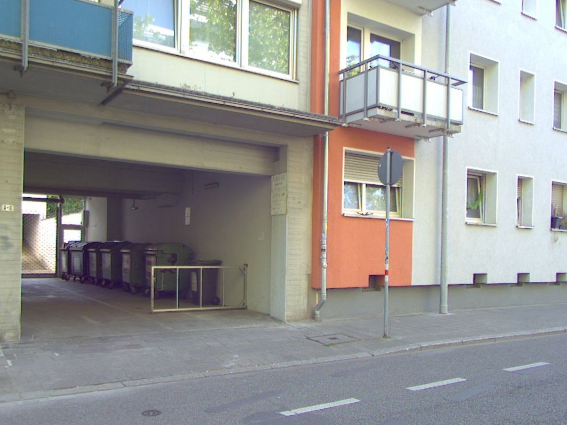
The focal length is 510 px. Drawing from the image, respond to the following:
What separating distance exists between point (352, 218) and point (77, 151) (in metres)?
5.64

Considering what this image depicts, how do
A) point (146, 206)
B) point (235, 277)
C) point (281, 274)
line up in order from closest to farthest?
point (281, 274), point (235, 277), point (146, 206)

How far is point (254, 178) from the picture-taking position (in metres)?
11.3

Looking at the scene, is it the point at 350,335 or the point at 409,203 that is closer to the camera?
the point at 350,335

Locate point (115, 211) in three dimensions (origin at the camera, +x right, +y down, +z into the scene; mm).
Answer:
(-6327, -44, 18760)

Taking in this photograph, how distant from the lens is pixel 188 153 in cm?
951

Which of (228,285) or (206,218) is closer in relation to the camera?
(228,285)

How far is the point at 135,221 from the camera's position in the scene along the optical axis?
17218mm

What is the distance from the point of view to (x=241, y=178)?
38.7ft

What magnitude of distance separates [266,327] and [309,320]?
1.14 m

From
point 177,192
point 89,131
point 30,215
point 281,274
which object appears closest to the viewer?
point 89,131

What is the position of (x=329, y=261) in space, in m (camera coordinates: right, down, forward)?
(0.92, 0.96, 10.54)

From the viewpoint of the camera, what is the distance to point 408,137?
12.0 metres

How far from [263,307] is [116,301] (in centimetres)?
333

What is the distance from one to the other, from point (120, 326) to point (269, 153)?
4.52 m

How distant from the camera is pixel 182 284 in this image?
13276 millimetres

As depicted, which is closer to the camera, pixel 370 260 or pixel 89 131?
pixel 89 131

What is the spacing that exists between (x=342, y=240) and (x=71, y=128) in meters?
5.69

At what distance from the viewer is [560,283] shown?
16.2m

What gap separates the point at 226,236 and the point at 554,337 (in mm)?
6899

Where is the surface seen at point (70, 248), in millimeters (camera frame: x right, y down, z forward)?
(-7827, 1255, 18056)

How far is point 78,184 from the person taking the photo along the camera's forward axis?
13.5 m

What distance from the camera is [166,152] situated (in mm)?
9274
